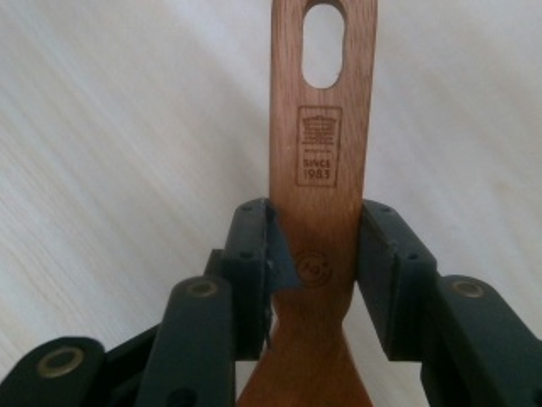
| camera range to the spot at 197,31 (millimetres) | 161 |
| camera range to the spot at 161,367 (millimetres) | 51 |
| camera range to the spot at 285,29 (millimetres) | 88 |
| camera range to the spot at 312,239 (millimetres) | 94 |
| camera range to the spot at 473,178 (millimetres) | 167 |
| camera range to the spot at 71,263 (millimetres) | 157 |
